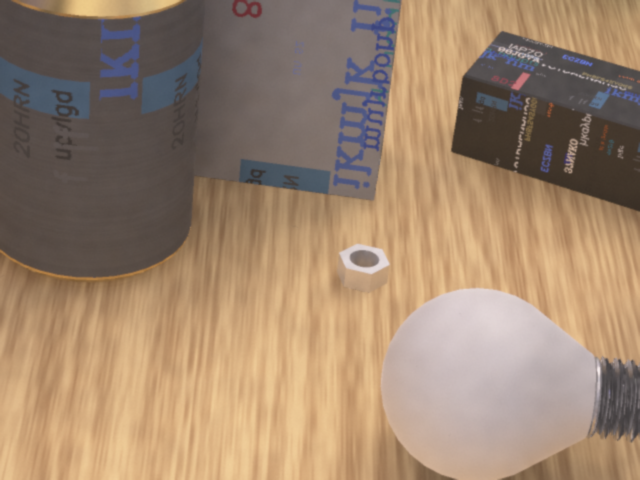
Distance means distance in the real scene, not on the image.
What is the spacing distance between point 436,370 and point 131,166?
0.444ft

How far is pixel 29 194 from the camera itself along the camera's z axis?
1.982 ft

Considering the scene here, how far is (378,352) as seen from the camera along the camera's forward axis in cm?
60.8

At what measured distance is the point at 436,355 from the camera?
0.528 metres

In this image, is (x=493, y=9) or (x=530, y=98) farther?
(x=493, y=9)

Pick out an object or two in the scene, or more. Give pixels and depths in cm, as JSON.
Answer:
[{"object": "bulb", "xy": [499, 387], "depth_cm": 52.2}]

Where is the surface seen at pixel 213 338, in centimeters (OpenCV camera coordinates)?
(-3.6, 3.3, 60.6)

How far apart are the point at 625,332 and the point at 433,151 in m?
0.126

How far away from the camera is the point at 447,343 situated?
0.528 metres

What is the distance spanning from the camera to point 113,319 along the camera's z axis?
0.609 m

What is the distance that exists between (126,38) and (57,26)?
22 millimetres

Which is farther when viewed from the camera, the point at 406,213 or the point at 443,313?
the point at 406,213

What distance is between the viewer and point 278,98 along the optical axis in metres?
0.662

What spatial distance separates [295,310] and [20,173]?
0.344 ft

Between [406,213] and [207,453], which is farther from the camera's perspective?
[406,213]

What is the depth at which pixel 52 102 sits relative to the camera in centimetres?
58.0

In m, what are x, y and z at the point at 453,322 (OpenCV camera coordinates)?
(0.039, 0.024, 0.532)

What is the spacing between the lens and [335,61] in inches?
25.63
